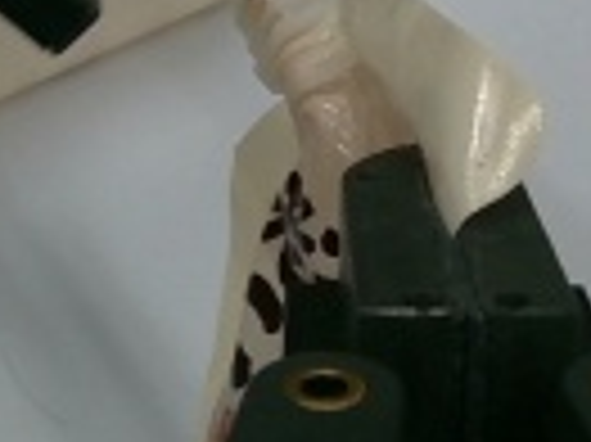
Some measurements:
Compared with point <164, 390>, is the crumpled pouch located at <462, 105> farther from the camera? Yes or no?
no
